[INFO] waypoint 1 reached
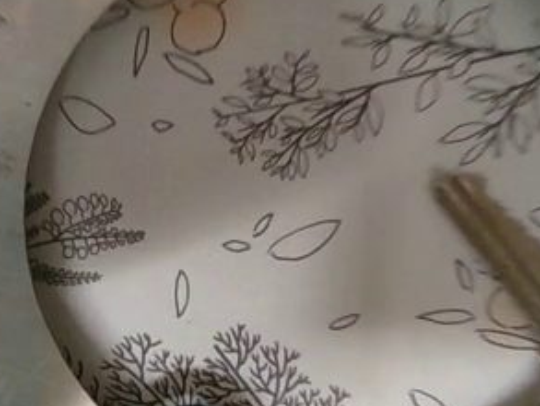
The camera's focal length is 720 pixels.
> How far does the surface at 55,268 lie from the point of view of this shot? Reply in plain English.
Roughly 11.4 cm.
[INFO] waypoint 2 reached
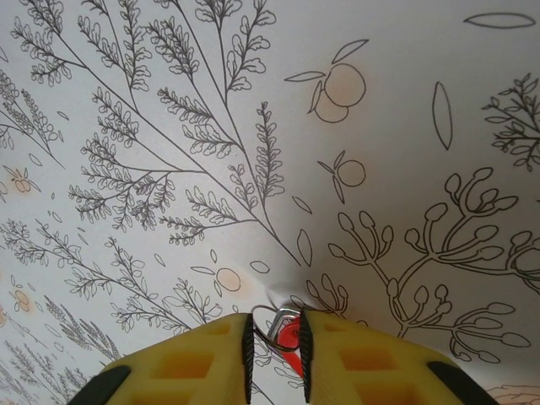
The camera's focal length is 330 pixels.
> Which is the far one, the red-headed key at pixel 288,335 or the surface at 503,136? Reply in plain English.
The red-headed key at pixel 288,335.
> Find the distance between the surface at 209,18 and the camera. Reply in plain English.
Approximately 7.9 cm.
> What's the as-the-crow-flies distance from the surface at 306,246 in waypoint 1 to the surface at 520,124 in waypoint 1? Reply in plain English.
The distance is about 3.5 cm.
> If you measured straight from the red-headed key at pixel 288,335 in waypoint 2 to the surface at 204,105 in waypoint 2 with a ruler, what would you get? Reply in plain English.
approx 7.5 cm
